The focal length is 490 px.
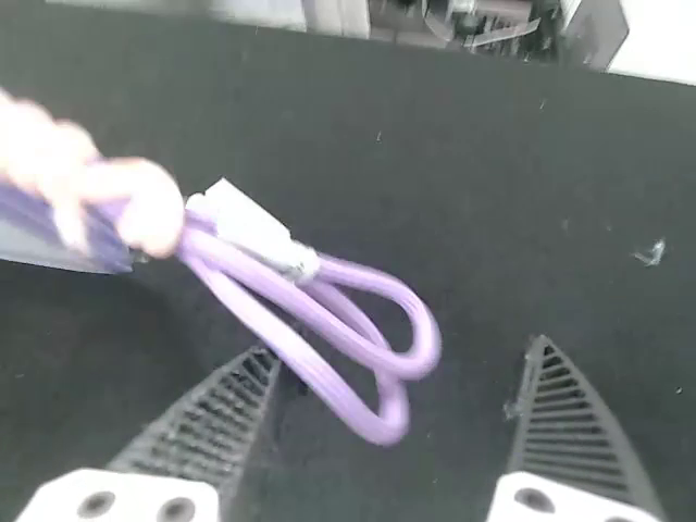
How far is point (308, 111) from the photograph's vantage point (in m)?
0.347

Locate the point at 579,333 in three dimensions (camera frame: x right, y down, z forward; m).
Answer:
(0.132, 0.043, 0.276)

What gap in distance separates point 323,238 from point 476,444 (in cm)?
14.2

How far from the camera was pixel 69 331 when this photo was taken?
0.273m

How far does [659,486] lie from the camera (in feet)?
0.793

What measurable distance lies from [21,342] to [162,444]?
0.233 metres

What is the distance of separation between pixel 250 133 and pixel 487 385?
22.0 cm

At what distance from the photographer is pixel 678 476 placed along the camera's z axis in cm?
24.3

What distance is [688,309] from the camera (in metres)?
0.283

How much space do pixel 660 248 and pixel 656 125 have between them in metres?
0.101

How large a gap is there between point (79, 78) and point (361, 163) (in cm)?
21.8

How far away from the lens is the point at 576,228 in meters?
0.305

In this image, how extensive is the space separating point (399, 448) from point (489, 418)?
50 millimetres

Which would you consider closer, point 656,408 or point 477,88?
point 656,408

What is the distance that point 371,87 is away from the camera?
35.8cm

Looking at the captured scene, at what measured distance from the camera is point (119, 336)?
27.2 cm

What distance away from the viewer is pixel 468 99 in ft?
1.158

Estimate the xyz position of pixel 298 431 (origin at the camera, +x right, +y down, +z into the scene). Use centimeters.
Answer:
(-2.3, 9.0, 25.5)

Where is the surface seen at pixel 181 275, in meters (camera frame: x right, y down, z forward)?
(-0.097, 0.012, 0.297)

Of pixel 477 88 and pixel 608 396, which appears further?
pixel 477 88
